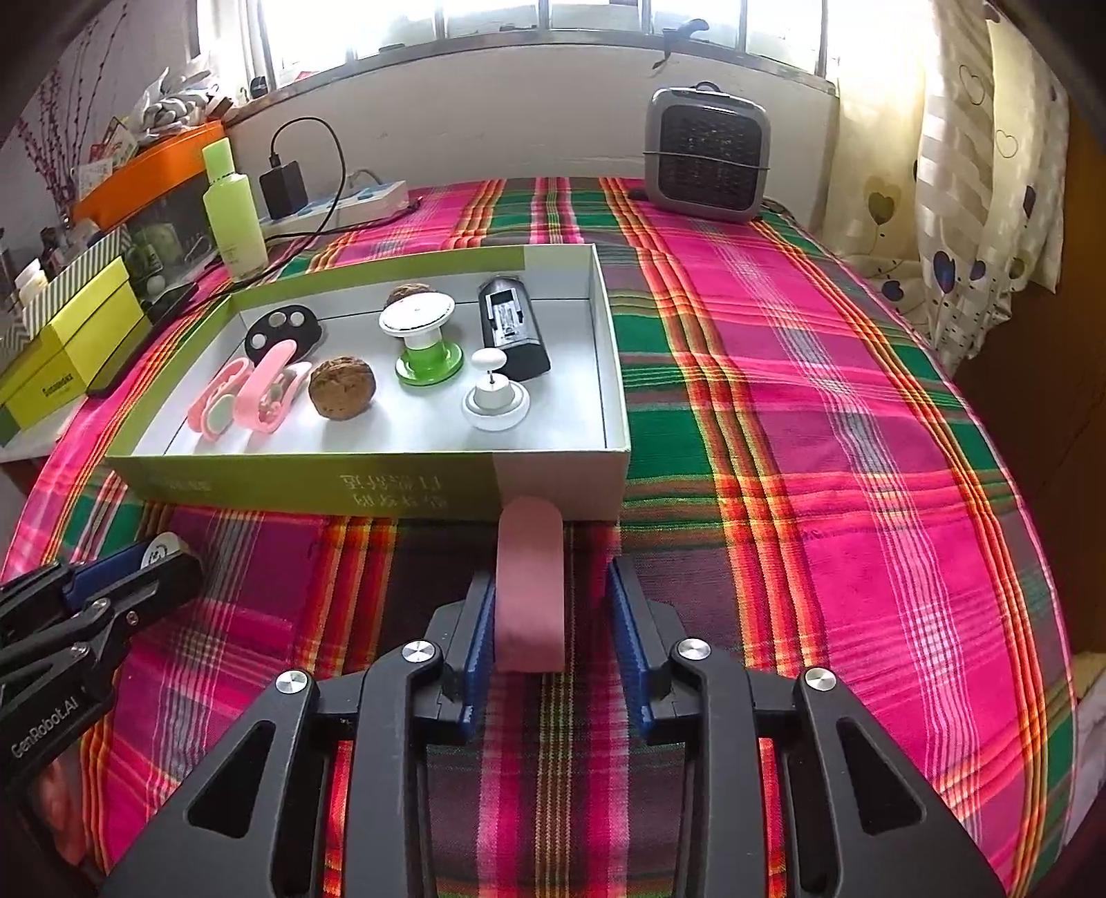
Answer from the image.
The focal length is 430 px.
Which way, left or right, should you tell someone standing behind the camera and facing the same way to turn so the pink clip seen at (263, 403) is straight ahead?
left
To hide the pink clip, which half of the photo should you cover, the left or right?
left
